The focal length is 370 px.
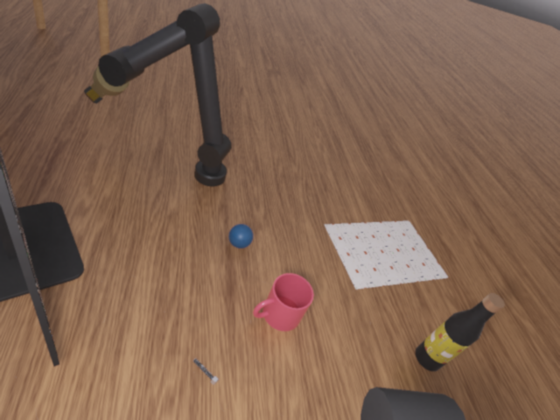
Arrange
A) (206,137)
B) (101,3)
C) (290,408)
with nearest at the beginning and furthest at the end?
(290,408)
(206,137)
(101,3)

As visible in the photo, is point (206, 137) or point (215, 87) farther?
point (206, 137)

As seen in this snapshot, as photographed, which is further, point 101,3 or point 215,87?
point 101,3

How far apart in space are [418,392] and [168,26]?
2.587 feet

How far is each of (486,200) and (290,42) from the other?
1269mm

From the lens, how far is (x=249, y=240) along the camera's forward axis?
0.865 metres

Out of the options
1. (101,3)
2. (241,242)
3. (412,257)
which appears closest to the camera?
(241,242)

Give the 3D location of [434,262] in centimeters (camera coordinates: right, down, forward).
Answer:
(43.0, 14.5, 104.3)

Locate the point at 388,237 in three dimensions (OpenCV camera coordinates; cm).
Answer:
(31.0, 7.8, 106.6)

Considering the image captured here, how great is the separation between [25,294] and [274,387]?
482 millimetres

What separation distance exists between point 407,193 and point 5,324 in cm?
111.1

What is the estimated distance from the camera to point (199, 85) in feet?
2.801

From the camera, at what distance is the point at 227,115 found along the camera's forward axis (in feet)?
4.276

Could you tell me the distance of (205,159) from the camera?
3.172 feet

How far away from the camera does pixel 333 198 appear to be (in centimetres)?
112.9

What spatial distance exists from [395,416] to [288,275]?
0.452 m

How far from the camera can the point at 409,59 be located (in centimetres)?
234.1

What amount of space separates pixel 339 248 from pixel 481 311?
0.381m

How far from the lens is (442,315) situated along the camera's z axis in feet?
2.992

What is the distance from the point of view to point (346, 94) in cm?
170.1

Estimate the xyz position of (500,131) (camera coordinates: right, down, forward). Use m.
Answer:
(1.107, -0.393, 1.879)

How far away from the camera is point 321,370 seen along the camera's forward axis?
0.729m

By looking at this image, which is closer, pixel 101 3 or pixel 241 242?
pixel 241 242
